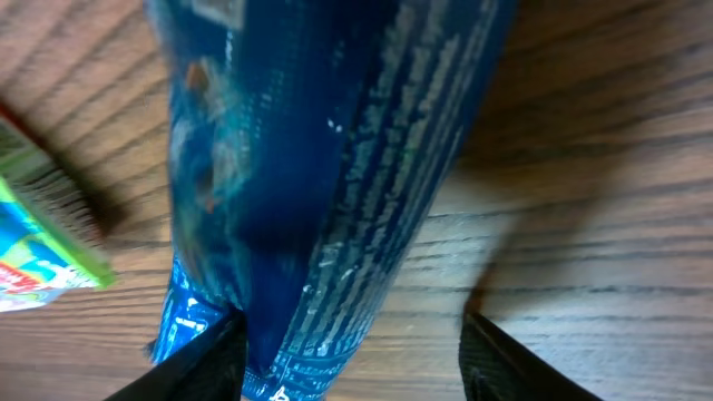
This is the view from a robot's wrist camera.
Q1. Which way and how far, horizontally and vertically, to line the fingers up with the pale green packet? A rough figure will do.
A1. 8cm left / 2cm up.

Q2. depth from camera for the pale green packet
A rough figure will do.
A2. 10cm.

